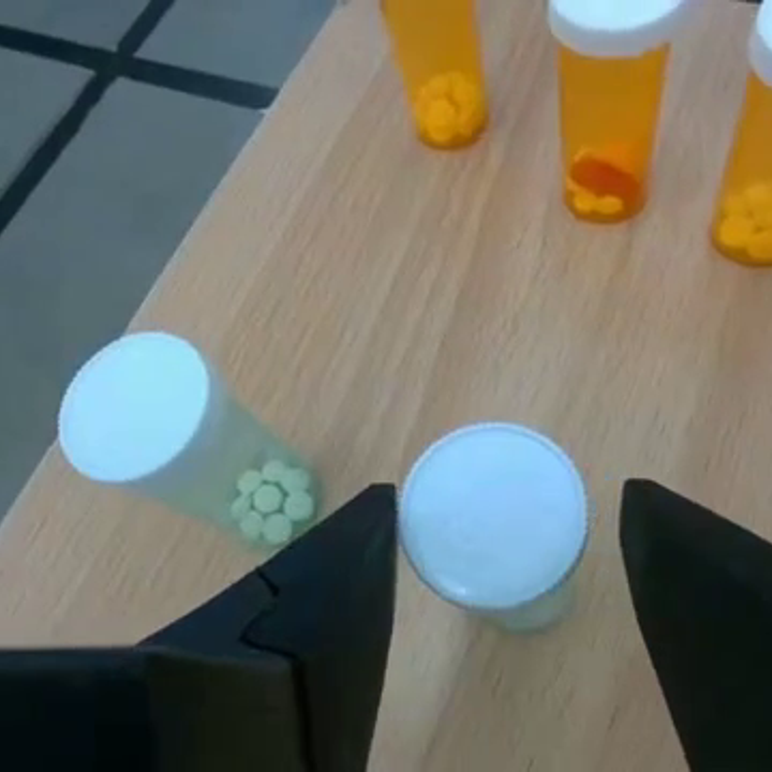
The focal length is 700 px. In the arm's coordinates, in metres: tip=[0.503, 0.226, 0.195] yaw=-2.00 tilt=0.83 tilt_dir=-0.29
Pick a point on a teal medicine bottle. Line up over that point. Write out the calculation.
Teal medicine bottle: pixel (490, 526)
Spot straight below the gripper: (508, 513)
Offset right in the picture ~ -0.002 m
Offset up in the picture ~ -0.006 m
Picture right, in the arm's axes = (cos(yaw), sin(yaw)) = (cos(-2.00), sin(-2.00)) = (-0.416, -0.909)
Picture up, in the arm's axes = (-sin(yaw), cos(yaw)) = (0.909, -0.416)
Move = offset right * picture right + offset up * picture up = -0.002 * (-0.416, -0.909) + (-0.006) * (0.909, -0.416) = (-0.005, 0.004) m
New position = tip + move = (0.503, 0.226) + (-0.005, 0.004) = (0.498, 0.230) m
Distance to move = sqrt((-0.005)**2 + 0.004**2) = 0.006 m
Lined up to begin with (within 0.02 m)? 0.006 < 0.02, so yes
